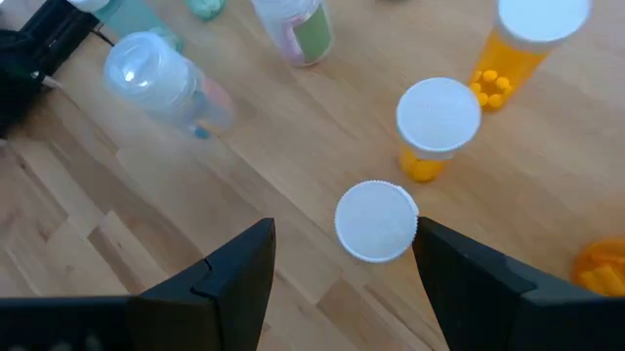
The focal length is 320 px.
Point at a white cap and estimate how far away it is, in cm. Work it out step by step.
Location: (376, 214)
Endpoints: (335, 221), (416, 221)
Apparent size = 416 - 335 = 81 px
True size: about 2.5 cm
Distance = focal length * true size / apparent size = 320 * 2.5 / 81 = 9.9 cm
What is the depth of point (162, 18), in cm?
21.3
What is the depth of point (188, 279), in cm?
6.4
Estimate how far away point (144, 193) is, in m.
0.36
